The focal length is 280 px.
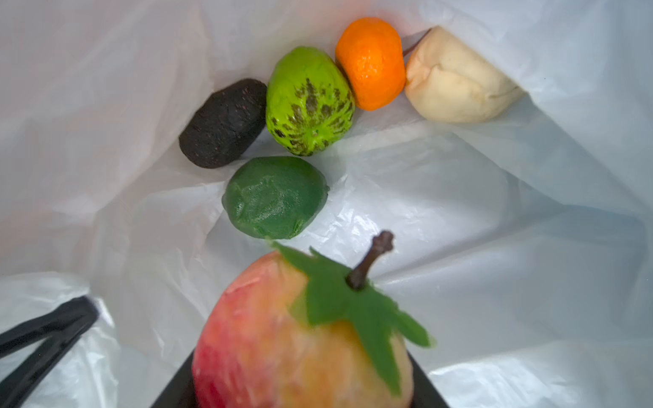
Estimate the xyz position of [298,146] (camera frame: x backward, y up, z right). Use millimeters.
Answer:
(-218, 42, -23)

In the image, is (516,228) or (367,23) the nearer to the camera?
(367,23)

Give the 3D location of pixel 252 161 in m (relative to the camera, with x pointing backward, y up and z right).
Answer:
(-0.218, 0.031, -0.059)

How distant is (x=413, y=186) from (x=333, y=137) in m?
0.08

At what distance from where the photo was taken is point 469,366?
23.5 centimetres

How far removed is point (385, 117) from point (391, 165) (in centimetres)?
4.0

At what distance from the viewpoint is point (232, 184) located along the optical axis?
0.711 feet

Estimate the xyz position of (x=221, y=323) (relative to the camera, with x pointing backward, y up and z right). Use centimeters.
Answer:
(-7.2, -2.9, -2.7)

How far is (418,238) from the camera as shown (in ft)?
0.80

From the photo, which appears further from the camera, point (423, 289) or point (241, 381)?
point (423, 289)

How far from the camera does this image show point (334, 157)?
25.6 cm

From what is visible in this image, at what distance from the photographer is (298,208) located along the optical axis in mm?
218

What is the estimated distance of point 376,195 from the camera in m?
0.25

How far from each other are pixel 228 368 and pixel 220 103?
20.8 cm

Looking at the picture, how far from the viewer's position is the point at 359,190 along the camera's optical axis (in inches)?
9.93

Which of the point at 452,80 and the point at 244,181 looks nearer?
the point at 452,80

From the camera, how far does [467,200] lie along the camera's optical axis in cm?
23.8

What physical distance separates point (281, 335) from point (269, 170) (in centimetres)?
15.9

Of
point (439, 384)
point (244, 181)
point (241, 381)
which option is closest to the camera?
point (241, 381)

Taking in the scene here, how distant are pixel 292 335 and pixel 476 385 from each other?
0.23m

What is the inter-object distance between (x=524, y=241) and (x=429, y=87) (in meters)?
0.13

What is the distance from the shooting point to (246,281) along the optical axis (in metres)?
0.08

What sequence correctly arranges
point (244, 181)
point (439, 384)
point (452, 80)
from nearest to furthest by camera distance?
1. point (452, 80)
2. point (244, 181)
3. point (439, 384)
